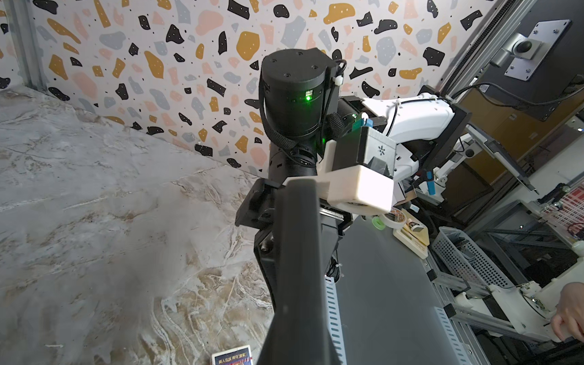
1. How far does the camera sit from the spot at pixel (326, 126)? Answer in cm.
Roughly 25.4 centimeters.
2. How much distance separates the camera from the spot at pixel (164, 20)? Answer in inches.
Roughly 22.9 inches.
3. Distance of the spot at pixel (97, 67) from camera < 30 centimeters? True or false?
False.
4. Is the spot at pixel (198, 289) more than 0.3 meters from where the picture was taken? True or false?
True.
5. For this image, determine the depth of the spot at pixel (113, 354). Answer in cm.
Roughly 29.9 centimeters.
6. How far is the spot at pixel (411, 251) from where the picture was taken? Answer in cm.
Roughly 79.2 centimeters.
